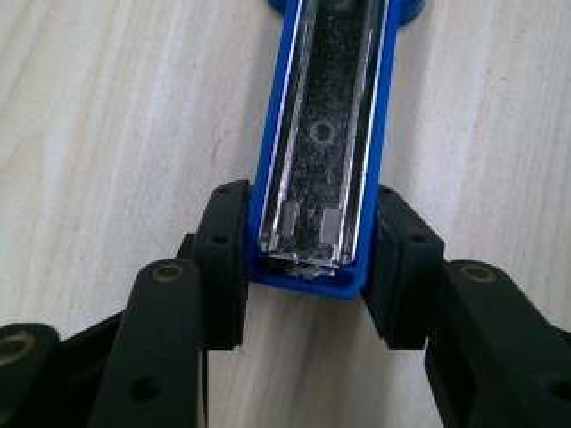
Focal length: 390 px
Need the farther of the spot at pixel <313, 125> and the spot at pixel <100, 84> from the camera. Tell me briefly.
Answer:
The spot at pixel <100, 84> sits farther back.
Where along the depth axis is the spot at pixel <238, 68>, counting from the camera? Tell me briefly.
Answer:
12.1 cm or so.
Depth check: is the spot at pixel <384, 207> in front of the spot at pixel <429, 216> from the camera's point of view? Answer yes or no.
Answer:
yes
